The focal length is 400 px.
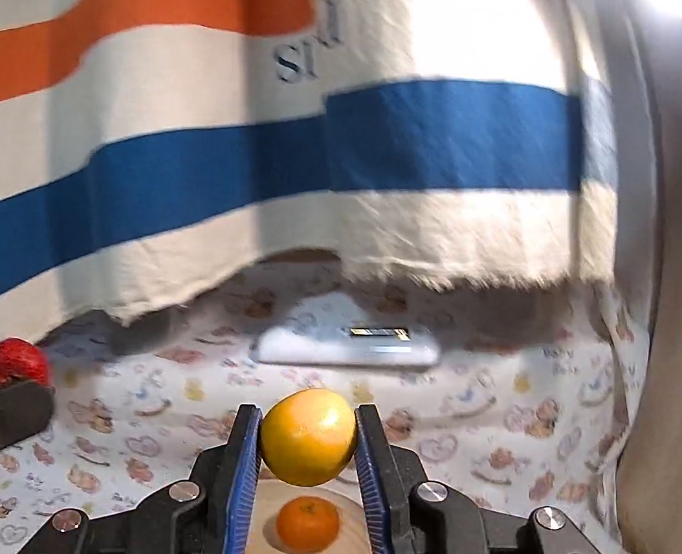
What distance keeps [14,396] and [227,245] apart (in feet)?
0.68

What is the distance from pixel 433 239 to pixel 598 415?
0.25 meters

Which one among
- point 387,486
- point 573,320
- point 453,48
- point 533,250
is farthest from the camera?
point 573,320

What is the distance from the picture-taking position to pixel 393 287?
1.327 feet

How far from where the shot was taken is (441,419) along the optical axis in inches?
11.68

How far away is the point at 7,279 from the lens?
208 mm

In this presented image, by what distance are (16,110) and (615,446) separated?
0.58 meters

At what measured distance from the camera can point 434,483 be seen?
7.9cm

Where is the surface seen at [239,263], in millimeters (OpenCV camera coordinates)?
(-77, -11, 294)

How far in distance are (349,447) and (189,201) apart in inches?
7.61

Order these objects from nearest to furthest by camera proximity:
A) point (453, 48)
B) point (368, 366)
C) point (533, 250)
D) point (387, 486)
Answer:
point (387, 486) < point (453, 48) < point (533, 250) < point (368, 366)

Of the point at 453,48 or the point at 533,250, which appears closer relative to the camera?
the point at 453,48

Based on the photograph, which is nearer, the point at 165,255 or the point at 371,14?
the point at 371,14

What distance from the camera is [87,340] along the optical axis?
0.35 m

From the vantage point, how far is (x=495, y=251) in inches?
8.48

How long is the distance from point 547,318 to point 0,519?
1.838ft

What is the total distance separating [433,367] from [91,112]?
0.30 metres

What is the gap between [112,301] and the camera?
0.743ft

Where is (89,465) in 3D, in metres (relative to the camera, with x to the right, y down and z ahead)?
(-0.261, 0.193, 0.319)

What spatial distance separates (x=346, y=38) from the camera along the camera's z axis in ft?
0.69

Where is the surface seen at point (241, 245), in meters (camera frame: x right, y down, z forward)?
(-0.076, -0.025, 0.297)

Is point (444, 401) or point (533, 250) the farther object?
point (444, 401)

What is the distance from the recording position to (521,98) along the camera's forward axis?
192 mm
